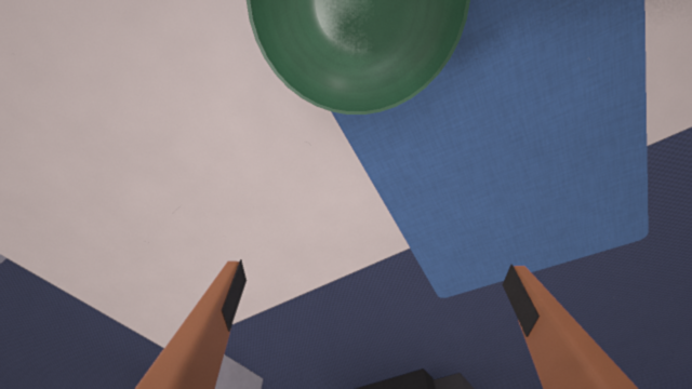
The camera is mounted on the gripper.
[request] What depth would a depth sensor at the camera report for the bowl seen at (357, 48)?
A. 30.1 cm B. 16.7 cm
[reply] A. 30.1 cm
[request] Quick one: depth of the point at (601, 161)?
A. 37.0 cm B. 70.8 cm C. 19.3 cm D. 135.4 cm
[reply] A. 37.0 cm
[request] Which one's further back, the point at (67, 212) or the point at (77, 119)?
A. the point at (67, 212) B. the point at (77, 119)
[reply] A. the point at (67, 212)
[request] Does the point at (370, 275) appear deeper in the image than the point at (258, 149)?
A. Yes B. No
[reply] A. Yes
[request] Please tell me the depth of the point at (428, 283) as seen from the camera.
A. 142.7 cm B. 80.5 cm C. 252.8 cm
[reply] A. 142.7 cm
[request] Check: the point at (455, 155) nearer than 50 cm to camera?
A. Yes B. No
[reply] A. Yes
